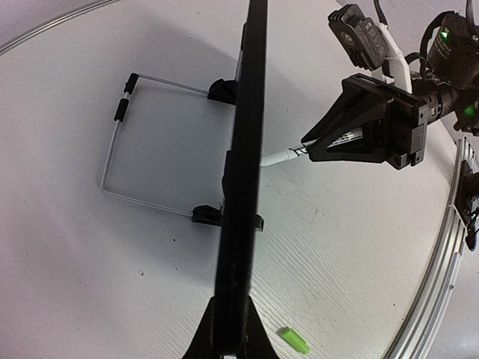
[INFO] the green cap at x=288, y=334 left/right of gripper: right
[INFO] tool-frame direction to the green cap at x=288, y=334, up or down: down
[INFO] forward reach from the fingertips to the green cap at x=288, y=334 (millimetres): 76
